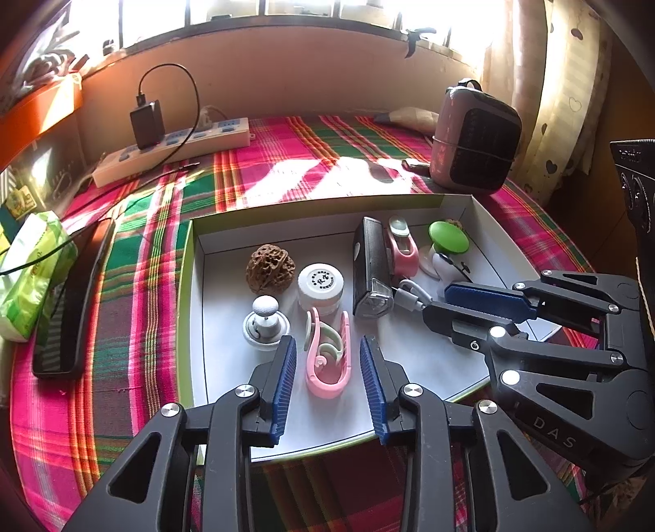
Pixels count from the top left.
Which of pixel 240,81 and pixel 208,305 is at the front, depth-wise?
Pixel 208,305

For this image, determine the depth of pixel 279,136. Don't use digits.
Thirteen inches

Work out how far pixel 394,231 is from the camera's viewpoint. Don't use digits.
Seven inches

